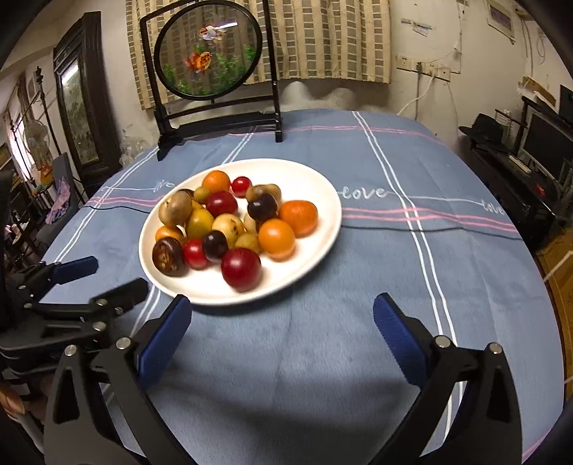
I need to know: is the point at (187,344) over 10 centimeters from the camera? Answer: yes
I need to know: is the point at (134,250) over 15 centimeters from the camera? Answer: yes
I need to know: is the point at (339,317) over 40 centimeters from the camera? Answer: no
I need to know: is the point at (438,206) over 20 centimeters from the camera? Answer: yes
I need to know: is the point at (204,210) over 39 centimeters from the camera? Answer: no
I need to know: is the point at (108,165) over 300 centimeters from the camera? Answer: no
